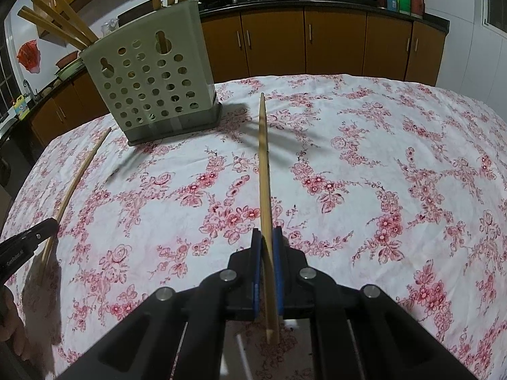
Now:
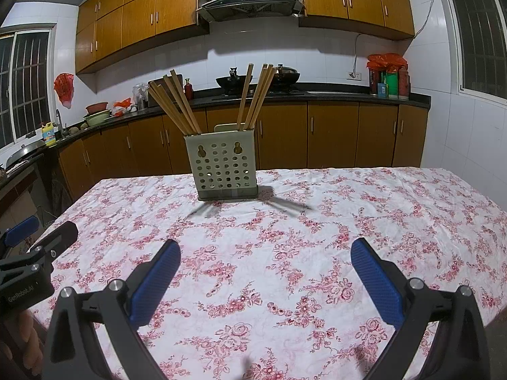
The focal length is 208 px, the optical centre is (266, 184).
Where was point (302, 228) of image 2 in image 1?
[300, 200]
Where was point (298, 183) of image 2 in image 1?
[293, 96]
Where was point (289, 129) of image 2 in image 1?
[283, 38]
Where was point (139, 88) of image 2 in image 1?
[108, 24]
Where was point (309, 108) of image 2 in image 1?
[306, 14]
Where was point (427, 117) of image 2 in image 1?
[444, 42]
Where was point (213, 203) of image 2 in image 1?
[145, 148]
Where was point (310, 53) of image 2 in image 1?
out of view
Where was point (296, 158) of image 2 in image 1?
[293, 70]
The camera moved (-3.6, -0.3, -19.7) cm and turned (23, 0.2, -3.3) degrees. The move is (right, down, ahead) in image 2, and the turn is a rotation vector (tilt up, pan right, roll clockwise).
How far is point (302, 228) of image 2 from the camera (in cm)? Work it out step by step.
In image 1: (300, 200)
Lens distortion: small
Corrected for the turn = (300, 200) rotated by (-23, -0.2, 3.3) degrees = (300, 294)
Disparity in y = 294 - 228 = 66 px
Pixels from centre = 294 - 184 = 110 px
Depth = (focal length * move down - pixels from centre * move ahead) / disparity = (208 * (-0.3) - 110 * (-19.7)) / 66 = (-62.4 - (-2167)) / 66 = 2104.6 / 66 = 31.9 cm
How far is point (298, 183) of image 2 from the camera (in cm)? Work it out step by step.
In image 1: (293, 96)
Lens distortion: too large to triangulate
Estimated depth ~ 47.0 cm
